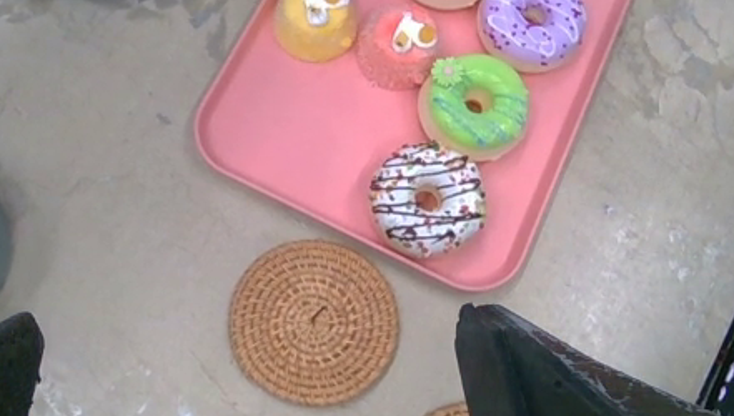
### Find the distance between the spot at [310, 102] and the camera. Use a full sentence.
From the lens, the spot at [310, 102] is about 18.2 inches away.

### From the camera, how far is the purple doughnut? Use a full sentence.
The z-distance from the camera to the purple doughnut is 18.6 inches.

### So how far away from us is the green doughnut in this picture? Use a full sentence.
The distance from the camera to the green doughnut is 18.2 inches.

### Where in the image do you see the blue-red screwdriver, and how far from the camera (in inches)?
I can't answer that: there isn't a blue-red screwdriver in the photo.

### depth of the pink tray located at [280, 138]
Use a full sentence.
Relative to the camera, the pink tray located at [280, 138] sits at a depth of 17.8 inches.

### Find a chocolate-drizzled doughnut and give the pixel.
[426, 198]

